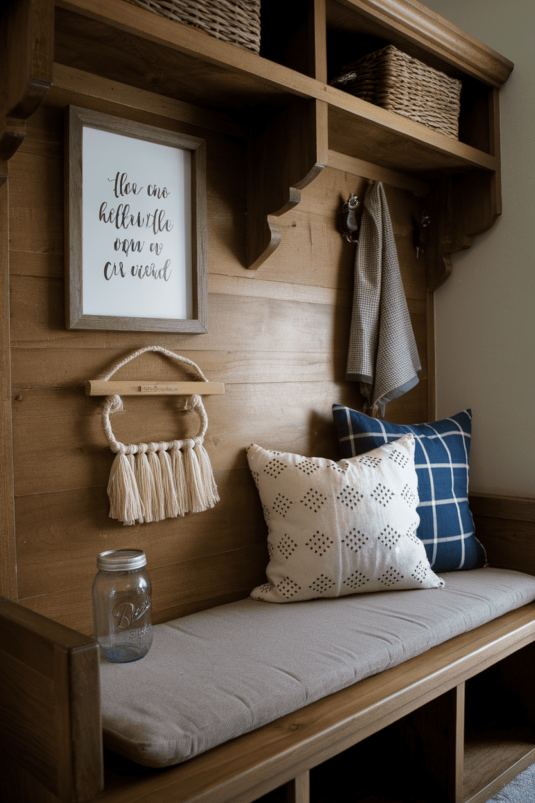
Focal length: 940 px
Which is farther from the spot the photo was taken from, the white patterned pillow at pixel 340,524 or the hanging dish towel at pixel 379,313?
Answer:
hanging dish towel
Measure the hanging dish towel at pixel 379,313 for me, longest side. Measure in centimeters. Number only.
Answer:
58.0
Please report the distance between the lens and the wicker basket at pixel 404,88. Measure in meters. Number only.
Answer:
2.156
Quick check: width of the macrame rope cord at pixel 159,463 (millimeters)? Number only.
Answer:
196
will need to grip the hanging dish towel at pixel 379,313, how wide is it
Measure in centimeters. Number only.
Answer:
14.0
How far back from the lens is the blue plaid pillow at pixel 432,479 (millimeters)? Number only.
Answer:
2245
